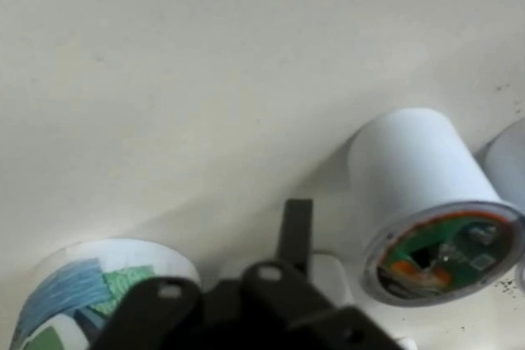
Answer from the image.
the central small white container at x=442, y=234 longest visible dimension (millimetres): 58
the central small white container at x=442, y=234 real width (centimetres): 3.9
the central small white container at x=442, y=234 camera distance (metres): 0.158
